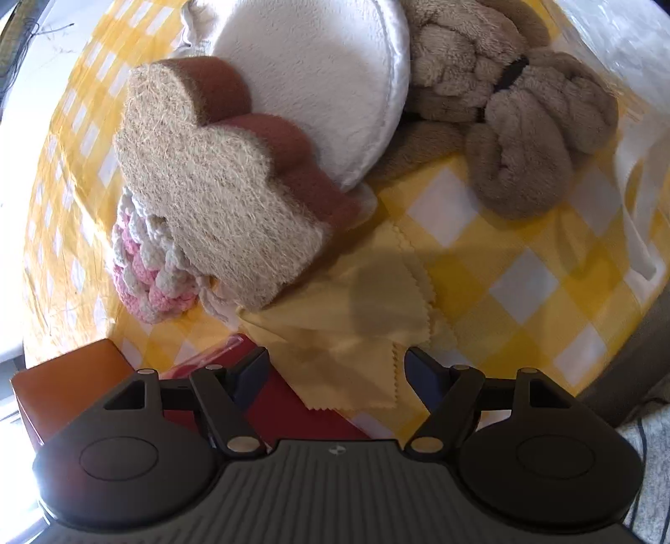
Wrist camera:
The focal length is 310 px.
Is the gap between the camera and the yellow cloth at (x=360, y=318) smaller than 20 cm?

yes

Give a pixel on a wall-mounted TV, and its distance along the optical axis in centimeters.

There isn't a wall-mounted TV in this view.

